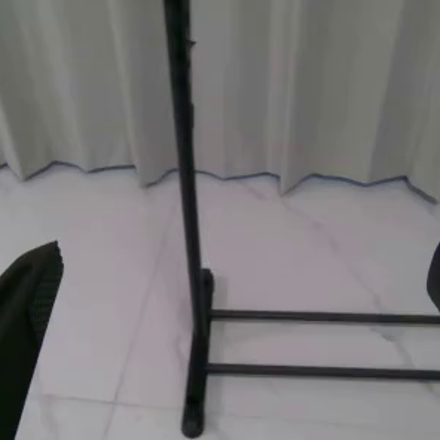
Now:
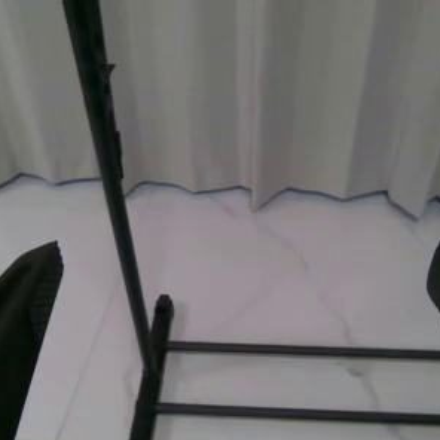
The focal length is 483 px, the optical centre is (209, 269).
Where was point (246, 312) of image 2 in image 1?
[282, 286]
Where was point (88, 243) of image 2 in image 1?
[126, 224]
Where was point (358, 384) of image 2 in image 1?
[392, 347]
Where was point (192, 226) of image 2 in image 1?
[224, 209]
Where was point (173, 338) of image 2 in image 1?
[216, 307]
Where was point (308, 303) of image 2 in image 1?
[339, 277]
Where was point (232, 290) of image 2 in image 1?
[267, 266]
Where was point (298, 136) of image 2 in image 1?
[324, 123]
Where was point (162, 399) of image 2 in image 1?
[211, 360]
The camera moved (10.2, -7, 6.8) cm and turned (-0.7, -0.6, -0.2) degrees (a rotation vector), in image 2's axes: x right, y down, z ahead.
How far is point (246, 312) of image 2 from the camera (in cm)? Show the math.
Match in image 1: (282, 286)
Lens distortion: small
Corrected for the turn = (282, 286) rotated by (0.7, 0.6, 0.2) degrees = (287, 280)
Disparity in x = 287 - 246 = 41 px
Pixels from centre = 287 - 209 = 78 px
Depth = (focal length · move right - pixels from centre · move ahead) / disparity = (483 · 10.2 - 78 · 6.8) / 41 = (4926.6 - 530.4) / 41 = 4396.2 / 41 = 107.2 cm
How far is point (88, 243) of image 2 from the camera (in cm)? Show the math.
Match in image 1: (126, 224)
Lens distortion: small
Corrected for the turn = (126, 224) rotated by (0.7, 0.6, 0.2) degrees = (131, 218)
Disparity in x = 131 - 88 = 43 px
Pixels from centre = 131 - 209 = -78 px
Depth = (focal length · move right - pixels from centre · move ahead) / disparity = (483 · 10.2 - (-78) · 6.8) / 43 = (4926.6 - (-530.4)) / 43 = 5457 / 43 = 126.9 cm
